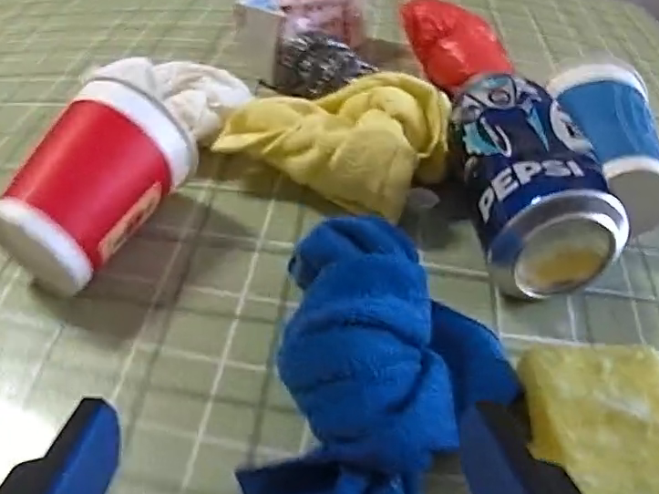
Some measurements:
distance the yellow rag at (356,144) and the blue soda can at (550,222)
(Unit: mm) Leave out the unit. 90
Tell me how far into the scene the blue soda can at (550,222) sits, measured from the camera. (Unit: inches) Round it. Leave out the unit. 7
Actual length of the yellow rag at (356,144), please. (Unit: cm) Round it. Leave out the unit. 9
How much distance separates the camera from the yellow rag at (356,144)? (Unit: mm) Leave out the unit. 238
